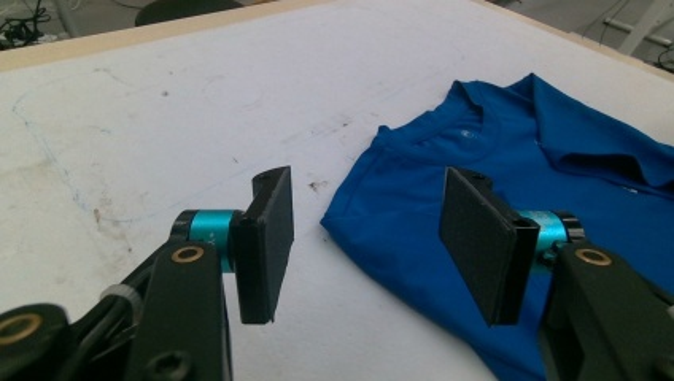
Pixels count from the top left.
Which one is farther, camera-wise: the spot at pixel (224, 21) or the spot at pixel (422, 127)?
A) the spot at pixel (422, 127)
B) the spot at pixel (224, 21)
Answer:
B
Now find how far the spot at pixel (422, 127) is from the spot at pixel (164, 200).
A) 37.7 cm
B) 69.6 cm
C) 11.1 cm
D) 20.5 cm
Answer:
D
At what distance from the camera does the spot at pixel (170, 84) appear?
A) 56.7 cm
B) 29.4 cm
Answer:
B
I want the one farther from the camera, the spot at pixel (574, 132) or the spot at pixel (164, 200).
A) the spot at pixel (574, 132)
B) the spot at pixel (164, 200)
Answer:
A
